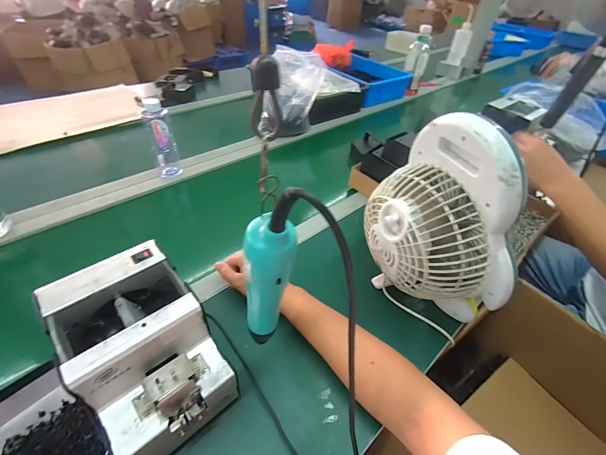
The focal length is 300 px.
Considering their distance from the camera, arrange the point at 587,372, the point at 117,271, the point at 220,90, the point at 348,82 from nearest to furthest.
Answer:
the point at 117,271, the point at 587,372, the point at 348,82, the point at 220,90

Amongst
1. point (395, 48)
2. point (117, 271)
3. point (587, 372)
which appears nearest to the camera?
point (117, 271)

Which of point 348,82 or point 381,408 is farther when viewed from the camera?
point 348,82

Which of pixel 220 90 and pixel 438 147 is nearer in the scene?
pixel 438 147

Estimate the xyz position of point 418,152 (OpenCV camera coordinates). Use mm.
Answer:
(171, -111, 439)

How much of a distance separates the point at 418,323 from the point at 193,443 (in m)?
0.351

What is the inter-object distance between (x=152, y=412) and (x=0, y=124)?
106.3cm

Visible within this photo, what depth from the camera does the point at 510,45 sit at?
2110 mm

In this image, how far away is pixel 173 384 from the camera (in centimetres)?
29.0

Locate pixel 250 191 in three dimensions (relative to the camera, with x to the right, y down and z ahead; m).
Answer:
(-0.160, -0.109, 0.899)

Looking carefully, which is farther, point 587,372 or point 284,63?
point 284,63

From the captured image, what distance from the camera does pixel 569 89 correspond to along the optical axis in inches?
26.81

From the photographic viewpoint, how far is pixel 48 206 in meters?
0.618

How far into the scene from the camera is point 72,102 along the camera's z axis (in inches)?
39.93

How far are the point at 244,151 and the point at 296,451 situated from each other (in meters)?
0.701

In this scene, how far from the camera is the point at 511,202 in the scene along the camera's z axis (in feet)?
1.092

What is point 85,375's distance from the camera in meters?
0.252

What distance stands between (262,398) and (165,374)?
140mm

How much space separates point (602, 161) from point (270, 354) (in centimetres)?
130.2

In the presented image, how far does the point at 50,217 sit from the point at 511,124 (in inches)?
44.04

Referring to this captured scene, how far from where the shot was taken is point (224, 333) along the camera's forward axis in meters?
0.436

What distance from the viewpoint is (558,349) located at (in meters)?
0.617

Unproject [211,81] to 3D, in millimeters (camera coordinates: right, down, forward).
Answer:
(-415, -660, 1333)
